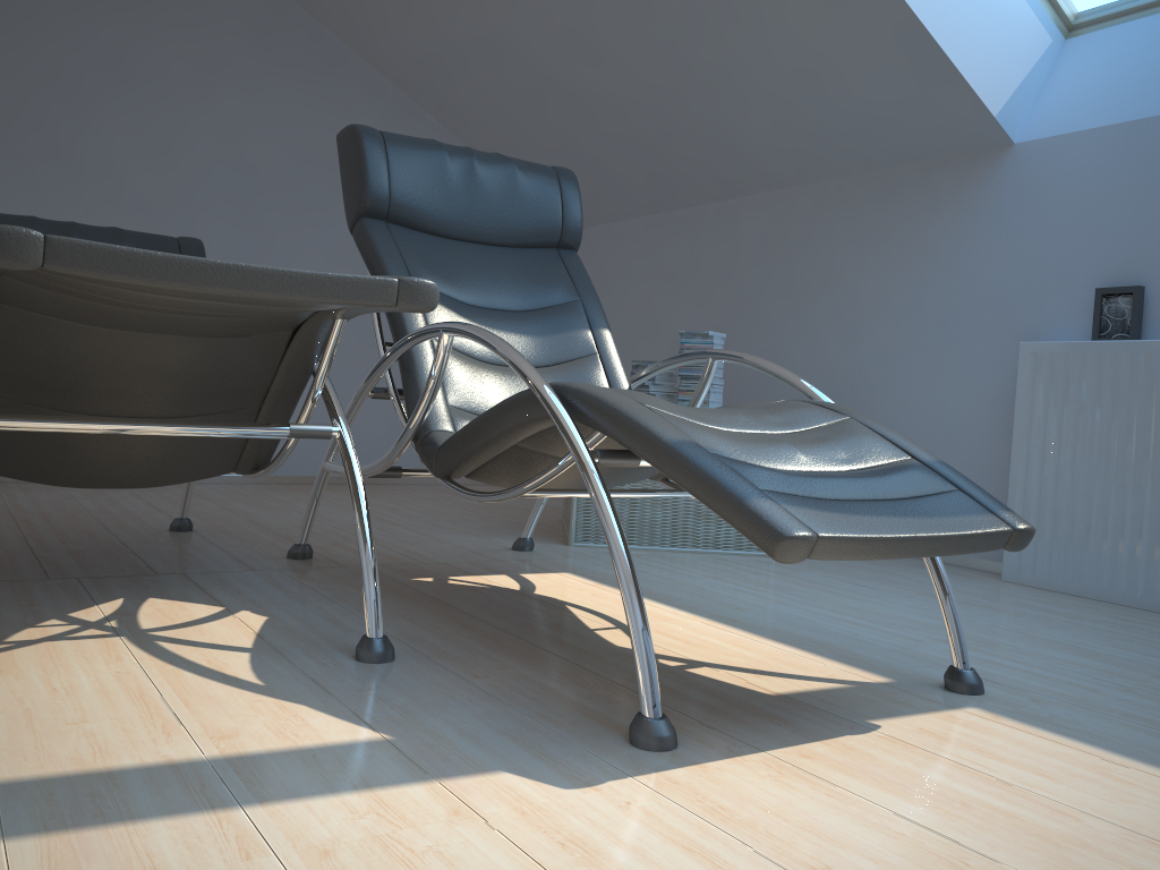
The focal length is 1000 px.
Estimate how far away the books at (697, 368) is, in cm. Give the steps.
Opposite edges: (704, 330), (701, 406)
Actual span ≈ 28.7 cm
Span in the image = sqrt((704 - 701)^2 + (406 - 330)^2) = 76 px
Distance from the camera = focal length * actual span / span in the image = 1000 * 28.7 / 76 = 377.6 cm
